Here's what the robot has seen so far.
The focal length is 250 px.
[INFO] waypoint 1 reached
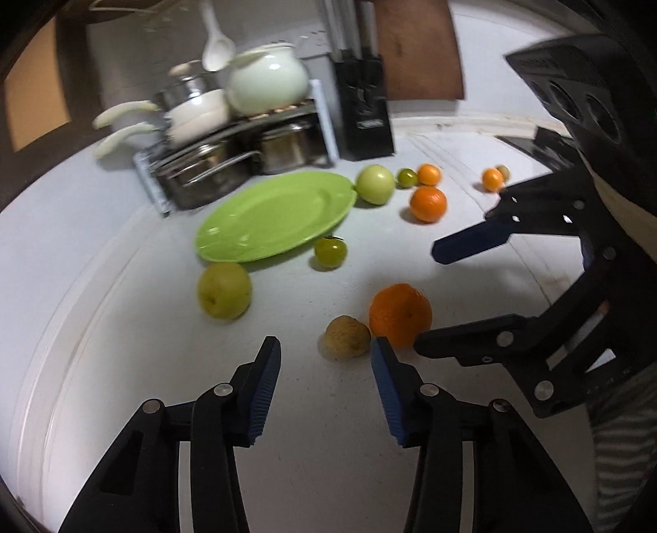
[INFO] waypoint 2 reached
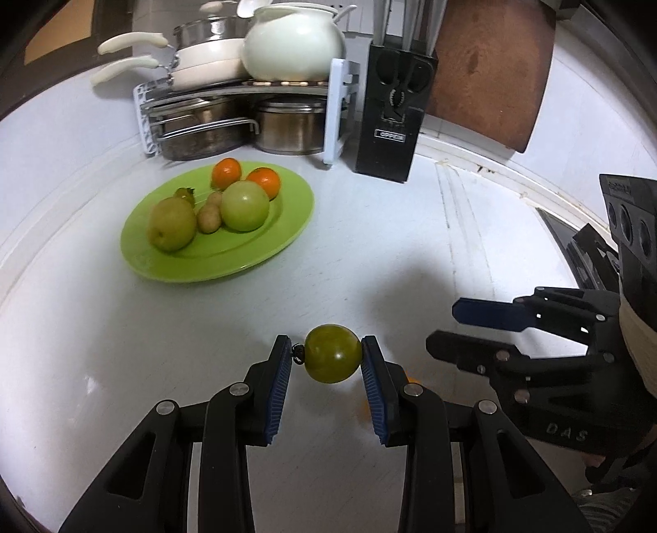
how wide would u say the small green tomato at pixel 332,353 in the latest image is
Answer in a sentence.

The width of the small green tomato at pixel 332,353 in the latest image is 28 millimetres.

